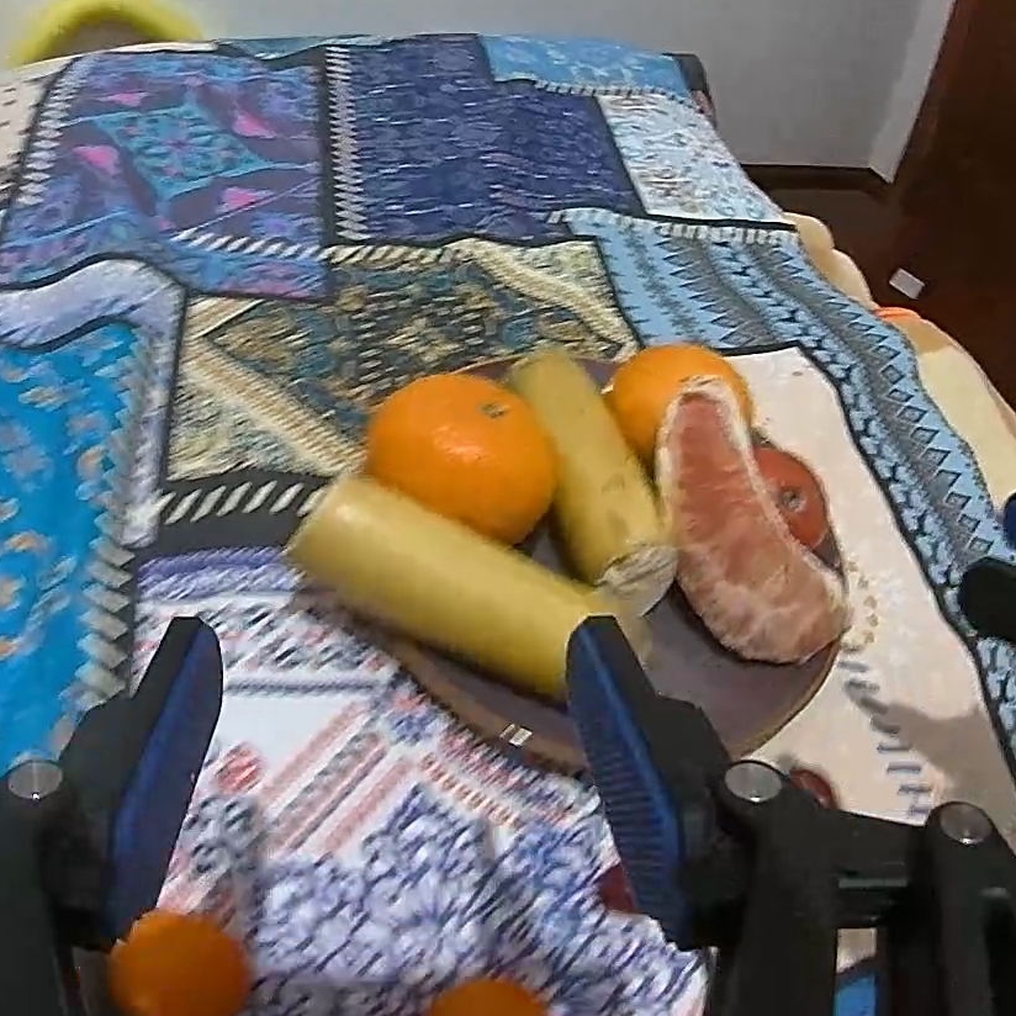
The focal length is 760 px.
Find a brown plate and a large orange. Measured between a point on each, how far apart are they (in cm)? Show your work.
Brown plate: at (749, 699), depth ≈ 22.9 cm
Large orange: at (454, 443), depth ≈ 24.3 cm
Difference across the image ≈ 13.4 cm
Depth difference = 24.3 - 22.9 = 1.4 cm
Straight-line distance = √(difference across the image² + depth difference²) = √(13.4² + 1.4²) = 13.5 cm
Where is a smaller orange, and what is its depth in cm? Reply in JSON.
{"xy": [180, 972], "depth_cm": 15.0}
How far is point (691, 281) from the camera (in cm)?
43.7
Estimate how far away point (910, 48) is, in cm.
159.4
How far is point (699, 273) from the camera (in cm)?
44.5
